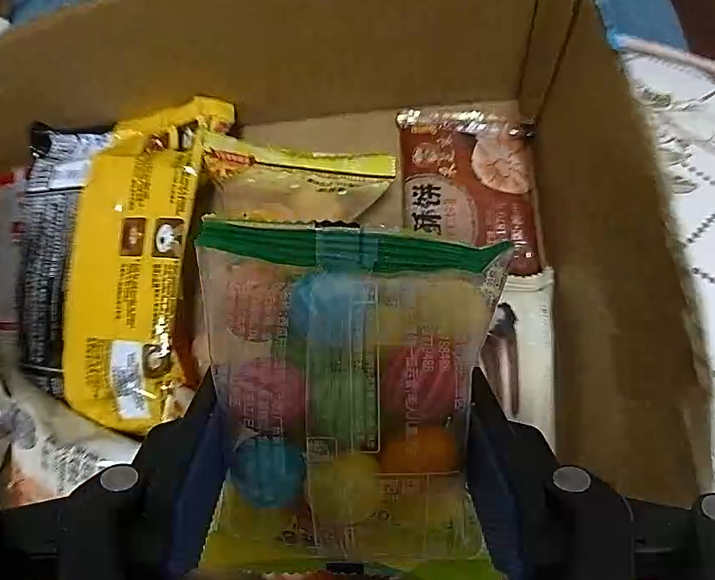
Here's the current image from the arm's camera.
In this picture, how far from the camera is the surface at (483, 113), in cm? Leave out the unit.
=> 23.6
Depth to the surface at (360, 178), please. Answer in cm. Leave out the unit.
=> 20.8
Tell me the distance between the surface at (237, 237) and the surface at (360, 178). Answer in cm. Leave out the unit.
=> 10.8
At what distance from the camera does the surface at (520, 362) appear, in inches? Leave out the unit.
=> 7.5
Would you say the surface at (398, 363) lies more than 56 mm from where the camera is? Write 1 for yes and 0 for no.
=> 1
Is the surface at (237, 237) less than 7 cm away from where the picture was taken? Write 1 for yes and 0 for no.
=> 0
